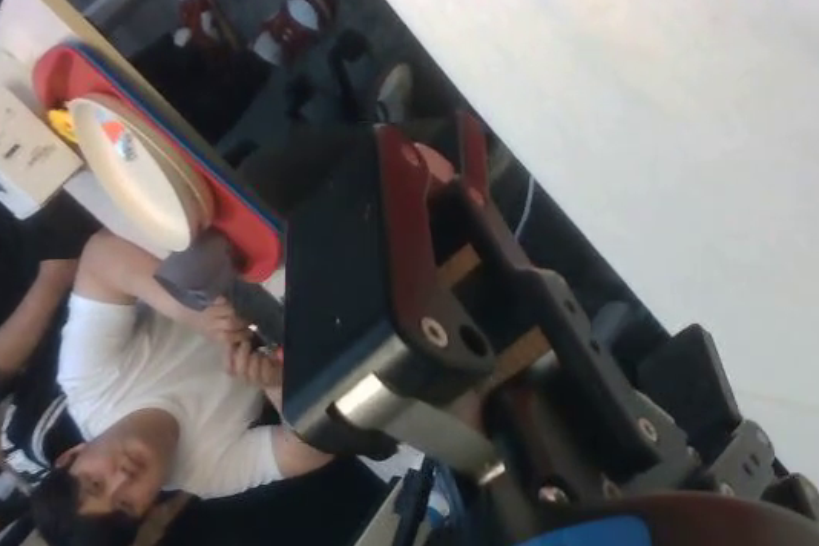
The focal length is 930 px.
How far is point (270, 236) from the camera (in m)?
1.22
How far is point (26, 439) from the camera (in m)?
2.03
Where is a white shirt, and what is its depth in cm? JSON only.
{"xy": [129, 359], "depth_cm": 182.1}
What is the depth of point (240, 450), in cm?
189.7
